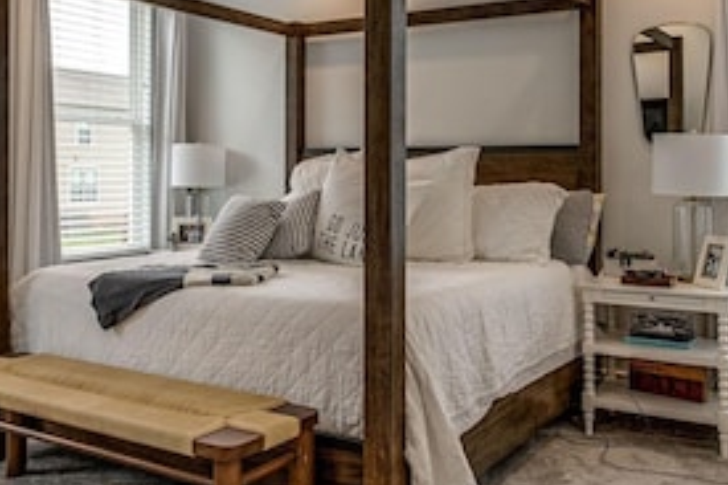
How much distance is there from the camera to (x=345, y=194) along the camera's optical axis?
4183 millimetres

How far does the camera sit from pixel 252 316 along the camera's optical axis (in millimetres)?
2877

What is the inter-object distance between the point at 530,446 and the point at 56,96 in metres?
3.23

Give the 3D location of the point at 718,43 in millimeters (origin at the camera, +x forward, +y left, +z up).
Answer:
(3923, -1646, 925)

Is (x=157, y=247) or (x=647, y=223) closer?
(x=647, y=223)

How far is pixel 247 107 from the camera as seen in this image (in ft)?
18.3

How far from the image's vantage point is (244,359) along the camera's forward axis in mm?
2866

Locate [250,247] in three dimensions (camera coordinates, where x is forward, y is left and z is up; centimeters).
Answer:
(383, 50, -1)

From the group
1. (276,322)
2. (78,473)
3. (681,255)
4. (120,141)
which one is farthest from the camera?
(120,141)

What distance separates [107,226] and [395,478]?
10.9 feet

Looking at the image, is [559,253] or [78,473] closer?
[78,473]

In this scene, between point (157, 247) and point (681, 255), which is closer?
point (681, 255)

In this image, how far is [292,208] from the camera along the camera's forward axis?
416 centimetres

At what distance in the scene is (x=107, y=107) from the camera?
207 inches

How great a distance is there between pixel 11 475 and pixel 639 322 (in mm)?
2684

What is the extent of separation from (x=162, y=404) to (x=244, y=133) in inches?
123

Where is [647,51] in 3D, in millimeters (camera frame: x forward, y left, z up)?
(4117, -1378, 932)

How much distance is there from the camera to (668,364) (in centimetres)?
390

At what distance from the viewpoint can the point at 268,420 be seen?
2.54m

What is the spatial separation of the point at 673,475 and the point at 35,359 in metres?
2.45

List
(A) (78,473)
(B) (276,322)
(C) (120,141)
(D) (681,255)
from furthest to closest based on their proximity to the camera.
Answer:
(C) (120,141) > (D) (681,255) > (A) (78,473) > (B) (276,322)

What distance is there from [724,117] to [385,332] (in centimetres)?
232

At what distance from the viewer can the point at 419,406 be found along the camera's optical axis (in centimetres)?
267
